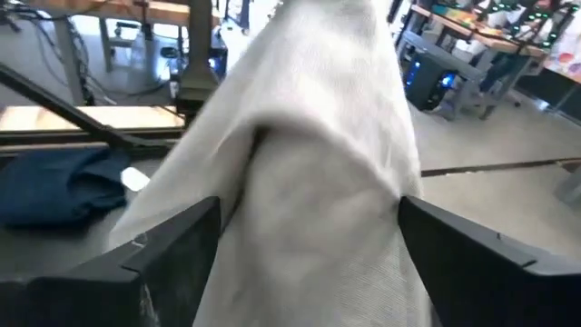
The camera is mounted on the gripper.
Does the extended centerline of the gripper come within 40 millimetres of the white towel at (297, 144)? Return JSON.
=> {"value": true}
